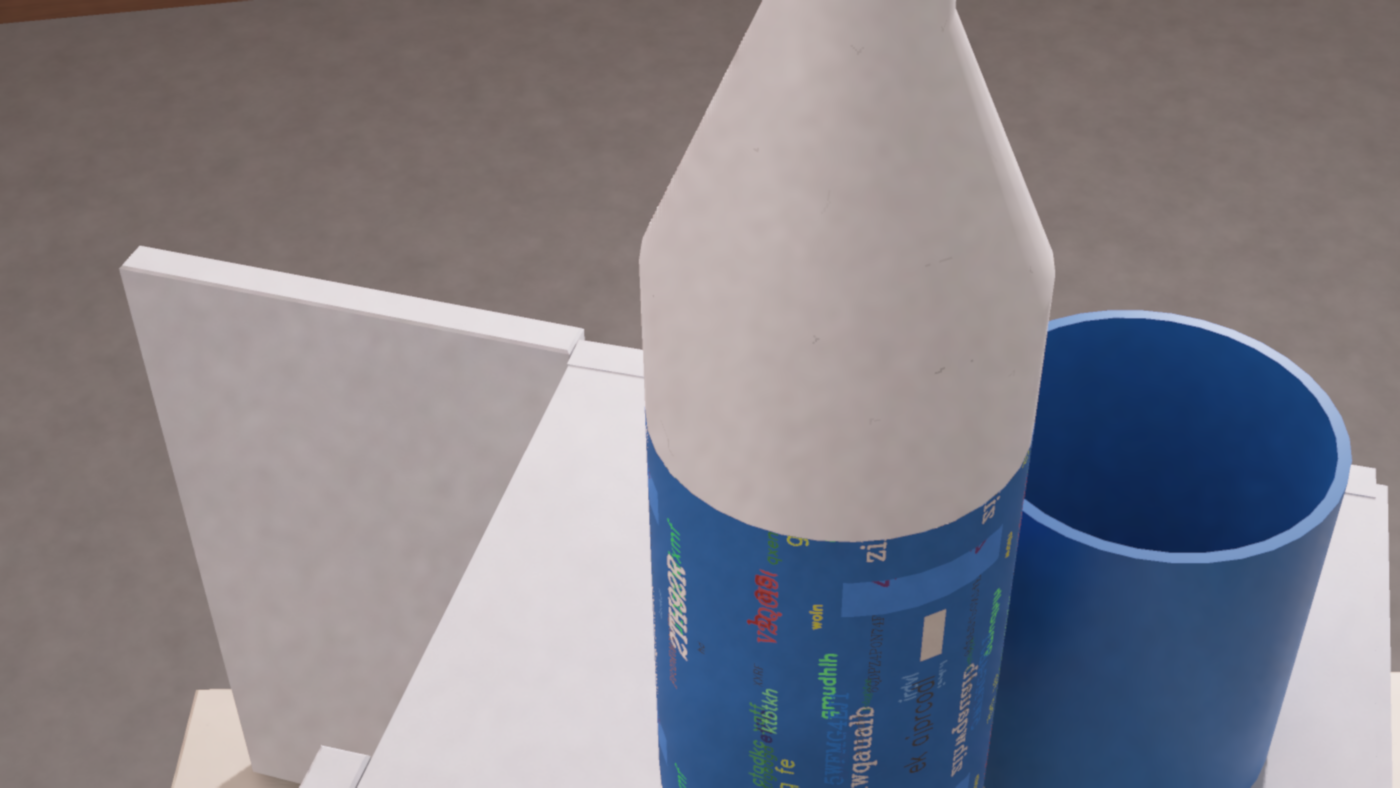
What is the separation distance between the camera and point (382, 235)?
2.463 m

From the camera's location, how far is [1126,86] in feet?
8.946

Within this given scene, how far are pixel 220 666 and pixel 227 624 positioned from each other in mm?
1174

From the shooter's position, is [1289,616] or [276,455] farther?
[276,455]

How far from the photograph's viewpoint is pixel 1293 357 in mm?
2250

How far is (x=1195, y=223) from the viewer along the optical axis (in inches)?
96.99

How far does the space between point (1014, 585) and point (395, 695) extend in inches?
15.77

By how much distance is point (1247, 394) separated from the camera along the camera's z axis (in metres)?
0.466

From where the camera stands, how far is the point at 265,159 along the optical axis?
8.546 ft

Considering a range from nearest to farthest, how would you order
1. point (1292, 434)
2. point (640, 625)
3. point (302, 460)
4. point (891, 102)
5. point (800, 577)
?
1. point (891, 102)
2. point (800, 577)
3. point (1292, 434)
4. point (640, 625)
5. point (302, 460)

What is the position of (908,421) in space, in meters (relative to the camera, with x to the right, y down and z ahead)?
(0.036, 0.005, 0.319)

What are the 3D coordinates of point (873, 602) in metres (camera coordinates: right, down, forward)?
(0.032, 0.039, 0.347)

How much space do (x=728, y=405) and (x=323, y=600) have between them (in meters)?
0.453

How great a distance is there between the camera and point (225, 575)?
751 mm

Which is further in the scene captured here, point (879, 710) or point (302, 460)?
point (302, 460)

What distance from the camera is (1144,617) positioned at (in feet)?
1.360

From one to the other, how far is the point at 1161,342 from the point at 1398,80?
2.477 m

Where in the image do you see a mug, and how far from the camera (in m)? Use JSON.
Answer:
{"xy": [1156, 624], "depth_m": 0.415}
